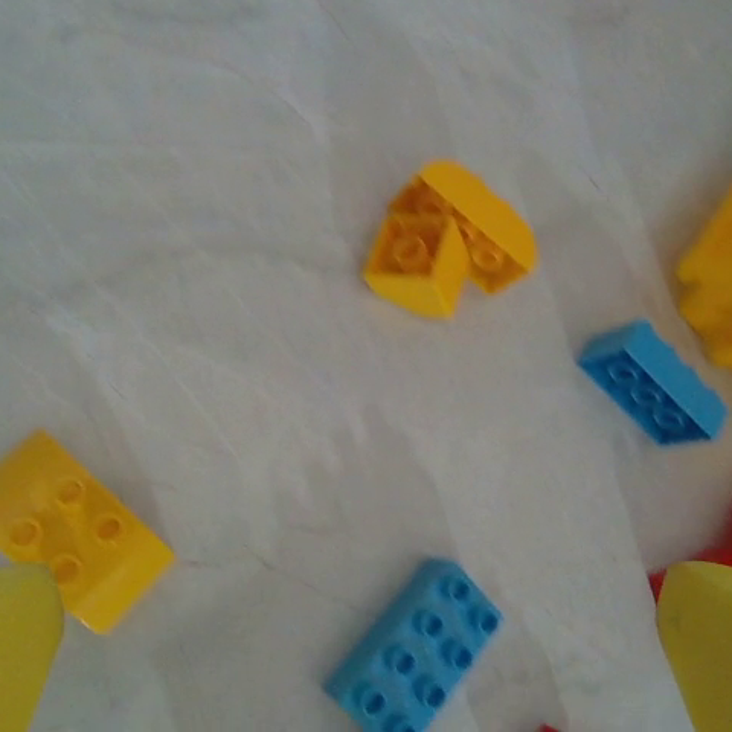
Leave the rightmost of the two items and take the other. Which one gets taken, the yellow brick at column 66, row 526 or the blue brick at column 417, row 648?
the yellow brick
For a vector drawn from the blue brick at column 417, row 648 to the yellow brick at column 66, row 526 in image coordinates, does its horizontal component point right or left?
left
